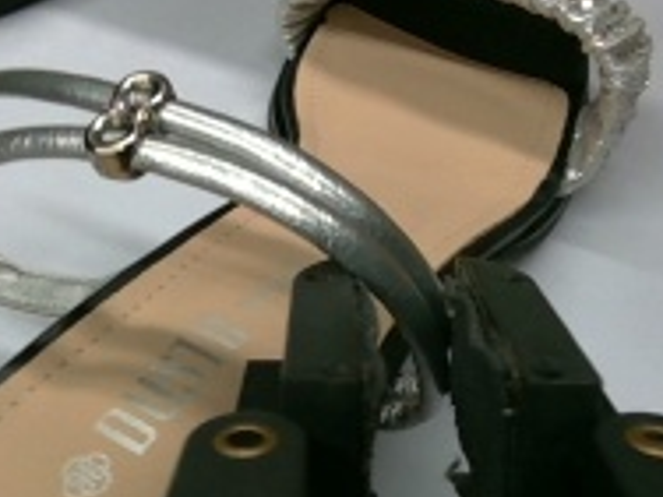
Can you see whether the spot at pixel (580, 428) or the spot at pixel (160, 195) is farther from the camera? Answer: The spot at pixel (160, 195).
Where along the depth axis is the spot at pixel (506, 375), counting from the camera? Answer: 8 cm.
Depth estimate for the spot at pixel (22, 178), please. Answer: 21 cm.
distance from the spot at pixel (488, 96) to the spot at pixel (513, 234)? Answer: 5 cm.
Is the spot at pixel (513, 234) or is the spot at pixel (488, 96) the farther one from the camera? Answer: The spot at pixel (488, 96).
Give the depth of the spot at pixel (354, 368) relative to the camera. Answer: 8 cm.
